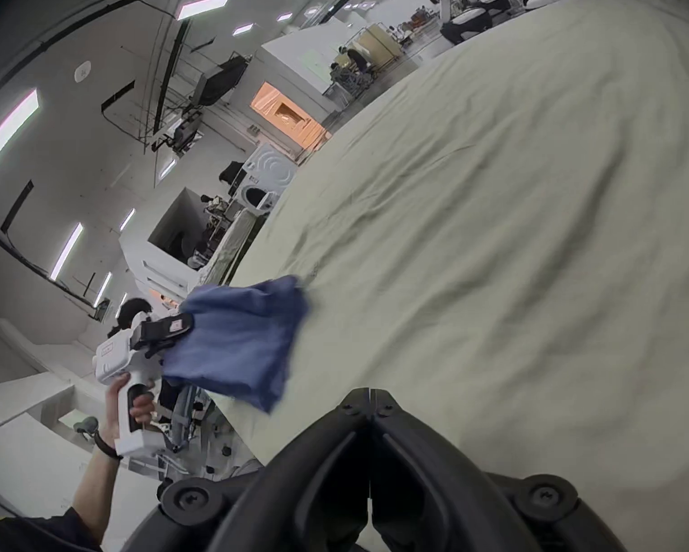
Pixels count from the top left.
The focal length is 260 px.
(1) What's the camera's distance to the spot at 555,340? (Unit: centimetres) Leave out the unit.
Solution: 9.6
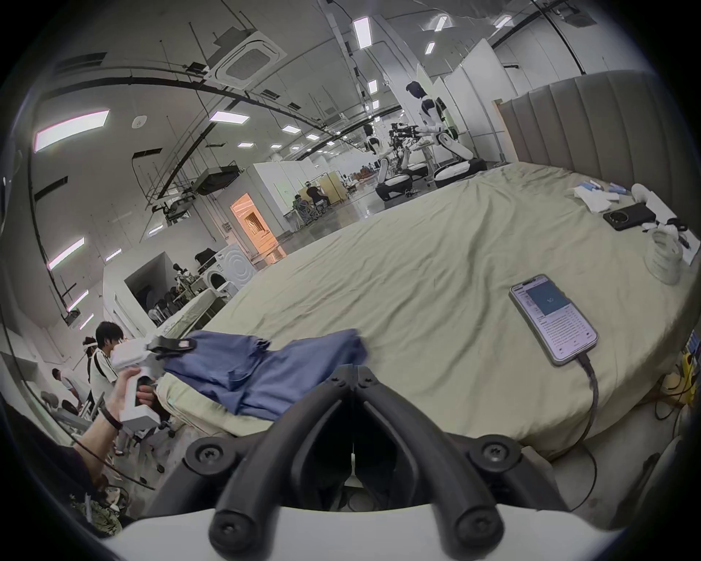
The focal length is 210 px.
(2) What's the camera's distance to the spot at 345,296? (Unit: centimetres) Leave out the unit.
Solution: 50.5
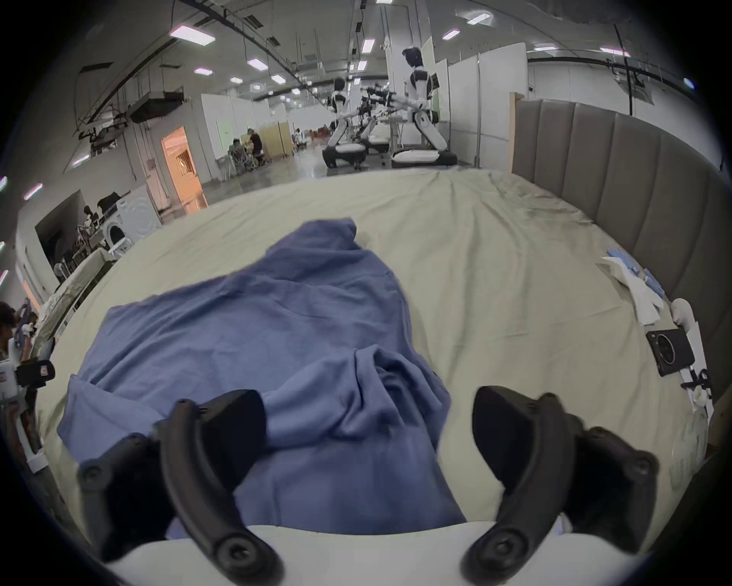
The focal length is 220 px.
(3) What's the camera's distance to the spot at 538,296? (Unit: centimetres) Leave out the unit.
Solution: 20.9
